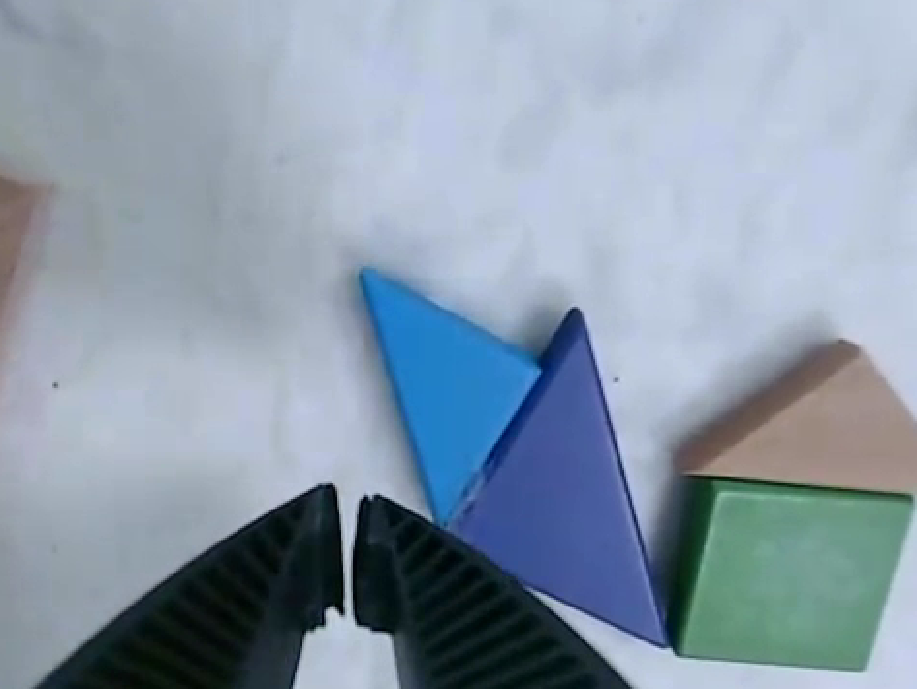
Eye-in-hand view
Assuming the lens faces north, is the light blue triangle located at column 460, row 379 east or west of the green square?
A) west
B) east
A
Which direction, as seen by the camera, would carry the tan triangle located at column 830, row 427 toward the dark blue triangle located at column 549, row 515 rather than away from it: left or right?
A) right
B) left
B
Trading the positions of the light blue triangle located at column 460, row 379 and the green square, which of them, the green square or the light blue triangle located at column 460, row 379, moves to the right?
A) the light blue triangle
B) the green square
A
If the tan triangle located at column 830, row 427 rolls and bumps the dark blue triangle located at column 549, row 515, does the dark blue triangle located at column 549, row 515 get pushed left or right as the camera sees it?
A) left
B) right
A
